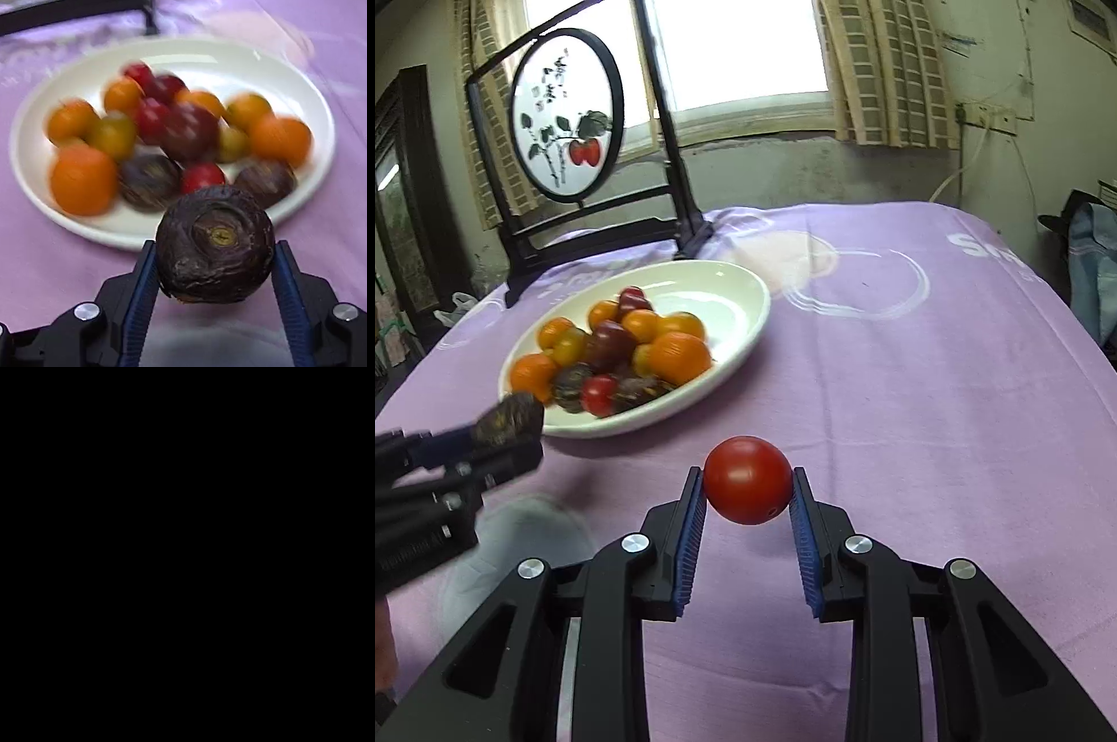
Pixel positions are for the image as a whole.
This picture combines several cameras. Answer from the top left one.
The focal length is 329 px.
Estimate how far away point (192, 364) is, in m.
0.152
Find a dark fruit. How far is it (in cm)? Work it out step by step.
Location: (216, 251)
Endpoints: (155, 244), (274, 244)
Apparent size = 274 - 155 = 119 px
Physical size: about 4.2 cm
Depth = focal length * physical size / apparent size = 329 * 4.2 / 119 = 11.6 cm
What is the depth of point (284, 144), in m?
0.212
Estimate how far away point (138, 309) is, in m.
0.085
